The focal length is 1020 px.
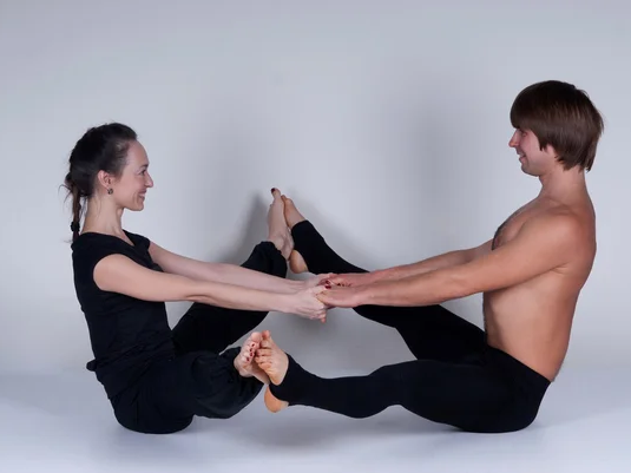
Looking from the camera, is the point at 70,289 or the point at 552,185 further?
the point at 70,289

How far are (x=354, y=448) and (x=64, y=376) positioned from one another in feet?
5.95

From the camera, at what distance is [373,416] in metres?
3.84

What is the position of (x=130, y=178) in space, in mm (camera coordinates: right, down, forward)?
(-661, -206, 3618)

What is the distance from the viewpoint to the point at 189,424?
12.1 feet

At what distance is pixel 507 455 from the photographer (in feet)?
10.8

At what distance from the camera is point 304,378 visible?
125 inches

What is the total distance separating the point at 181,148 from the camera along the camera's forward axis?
483 centimetres

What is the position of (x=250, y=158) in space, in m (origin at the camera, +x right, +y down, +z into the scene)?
(-0.31, -0.37, 4.83)

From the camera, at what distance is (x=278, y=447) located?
11.3ft

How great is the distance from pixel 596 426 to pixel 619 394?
552 mm

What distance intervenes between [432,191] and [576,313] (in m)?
0.91

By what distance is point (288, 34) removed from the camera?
4.83 metres

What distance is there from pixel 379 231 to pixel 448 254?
0.79m

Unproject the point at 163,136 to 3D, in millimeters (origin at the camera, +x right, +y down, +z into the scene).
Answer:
(-723, -477, 4820)

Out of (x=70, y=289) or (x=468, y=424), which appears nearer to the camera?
(x=468, y=424)

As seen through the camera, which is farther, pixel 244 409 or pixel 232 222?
pixel 232 222

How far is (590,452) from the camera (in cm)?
334

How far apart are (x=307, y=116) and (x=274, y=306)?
1.45 meters

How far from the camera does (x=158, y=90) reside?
4824 millimetres

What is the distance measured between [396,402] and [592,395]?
1220mm
